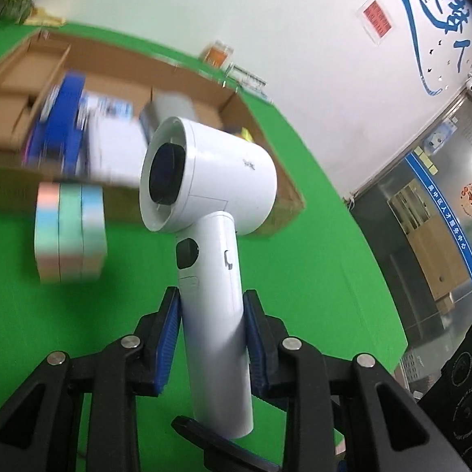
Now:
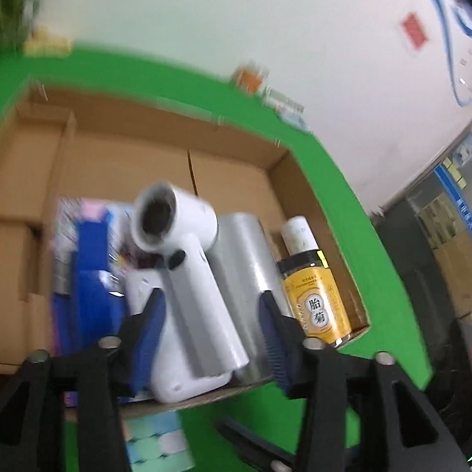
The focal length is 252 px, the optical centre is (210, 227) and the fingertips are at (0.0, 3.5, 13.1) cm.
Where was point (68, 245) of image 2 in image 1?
[51, 104]
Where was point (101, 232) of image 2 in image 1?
[75, 94]
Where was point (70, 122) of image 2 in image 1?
[67, 52]
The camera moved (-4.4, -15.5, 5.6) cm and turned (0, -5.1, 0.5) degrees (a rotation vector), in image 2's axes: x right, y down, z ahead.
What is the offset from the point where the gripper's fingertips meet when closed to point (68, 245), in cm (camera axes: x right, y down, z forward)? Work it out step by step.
Same point in image 1: (51, 104)
Lens distortion: too large to triangulate
Estimated depth ≈ 18.1 cm
Right of the camera ≈ -11.6 cm
Down from the camera ≈ 1.5 cm
From the fingertips = (right, down, depth) - fingertips = (-11.6, 1.5, 18.1) - (0.0, 3.5, 13.1) = (-11.6, -2.0, 5.0) cm
Between the fingers? no
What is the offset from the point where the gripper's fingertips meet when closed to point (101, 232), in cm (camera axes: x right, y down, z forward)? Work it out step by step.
Same point in image 1: (75, 94)
Lens distortion: too large to triangulate
Estimated depth ≈ 15.6 cm
Right of the camera ≈ -7.2 cm
Down from the camera ≈ 0.3 cm
From the fingertips = (right, down, depth) - fingertips = (-7.2, 0.3, 15.6) - (0.0, 3.5, 13.1) = (-7.2, -3.2, 2.5) cm
Between the fingers? no
